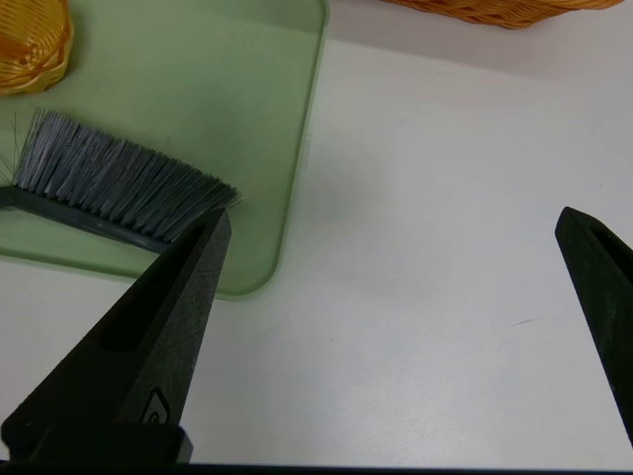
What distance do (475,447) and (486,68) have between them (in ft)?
1.019

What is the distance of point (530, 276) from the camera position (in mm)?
331

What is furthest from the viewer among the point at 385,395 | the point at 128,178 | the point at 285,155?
the point at 285,155

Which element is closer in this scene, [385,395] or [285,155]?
[385,395]

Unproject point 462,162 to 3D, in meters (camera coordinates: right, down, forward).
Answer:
(0.121, -0.062, 0.345)

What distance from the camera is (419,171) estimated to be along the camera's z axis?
346mm

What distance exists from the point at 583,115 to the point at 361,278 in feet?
0.781

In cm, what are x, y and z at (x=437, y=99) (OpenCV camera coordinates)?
(10.2, -11.7, 35.3)

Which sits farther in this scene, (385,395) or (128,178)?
(385,395)

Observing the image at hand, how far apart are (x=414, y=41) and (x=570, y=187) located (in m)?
0.181

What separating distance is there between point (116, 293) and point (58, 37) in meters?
0.193

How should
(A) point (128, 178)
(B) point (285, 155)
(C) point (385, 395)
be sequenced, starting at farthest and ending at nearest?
(B) point (285, 155) → (C) point (385, 395) → (A) point (128, 178)

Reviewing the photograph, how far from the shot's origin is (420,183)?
0.344m

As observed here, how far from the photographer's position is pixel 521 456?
0.313 m

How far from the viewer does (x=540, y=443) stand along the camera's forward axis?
1.030 feet

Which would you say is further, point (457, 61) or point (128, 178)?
point (457, 61)

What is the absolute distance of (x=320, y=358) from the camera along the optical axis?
32.8cm

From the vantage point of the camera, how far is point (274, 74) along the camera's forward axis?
0.358m

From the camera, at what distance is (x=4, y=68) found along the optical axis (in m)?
0.324

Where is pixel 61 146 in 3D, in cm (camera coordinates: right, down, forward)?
(-17.5, -6.3, 31.1)

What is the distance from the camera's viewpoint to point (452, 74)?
356 millimetres

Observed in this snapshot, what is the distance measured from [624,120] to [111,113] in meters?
0.431

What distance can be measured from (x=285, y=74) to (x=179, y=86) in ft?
0.284
